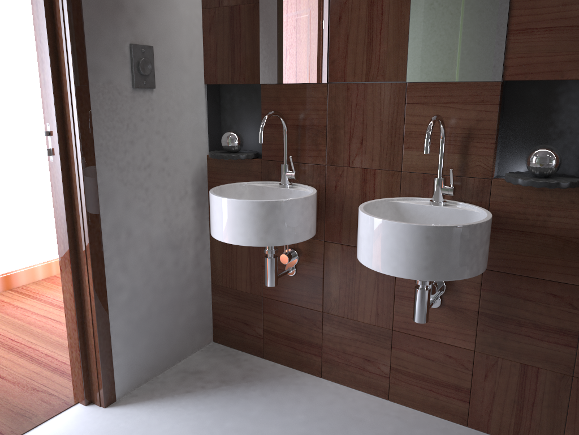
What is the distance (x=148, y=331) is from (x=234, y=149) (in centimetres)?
87

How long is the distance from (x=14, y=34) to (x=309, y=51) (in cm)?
214

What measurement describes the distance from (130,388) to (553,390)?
64.3 inches

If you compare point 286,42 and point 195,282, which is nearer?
point 286,42

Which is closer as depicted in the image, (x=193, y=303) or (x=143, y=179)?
(x=143, y=179)

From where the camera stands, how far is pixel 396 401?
6.73 ft

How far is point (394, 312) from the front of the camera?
1978 mm

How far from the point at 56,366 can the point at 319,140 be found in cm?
159

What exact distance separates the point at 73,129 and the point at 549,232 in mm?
1648

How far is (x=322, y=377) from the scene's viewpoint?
2.23m

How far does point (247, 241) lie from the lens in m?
1.79

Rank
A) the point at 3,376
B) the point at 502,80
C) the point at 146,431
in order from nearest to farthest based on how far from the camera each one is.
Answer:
the point at 502,80 → the point at 146,431 → the point at 3,376

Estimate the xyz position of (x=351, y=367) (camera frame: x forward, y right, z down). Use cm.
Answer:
(214, 27, 64)

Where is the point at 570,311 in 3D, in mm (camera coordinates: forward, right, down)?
(1636, 918, 305)

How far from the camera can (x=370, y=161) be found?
191 cm

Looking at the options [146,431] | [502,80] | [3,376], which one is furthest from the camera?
[3,376]

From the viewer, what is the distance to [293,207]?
5.86 feet

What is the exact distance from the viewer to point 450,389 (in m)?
1.92

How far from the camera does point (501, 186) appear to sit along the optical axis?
1673mm

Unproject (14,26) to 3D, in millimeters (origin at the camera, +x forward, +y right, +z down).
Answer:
(3069, -1680, -1165)

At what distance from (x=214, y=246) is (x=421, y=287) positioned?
3.58 ft

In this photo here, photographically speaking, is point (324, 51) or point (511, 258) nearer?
point (511, 258)

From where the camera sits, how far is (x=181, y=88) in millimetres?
2148
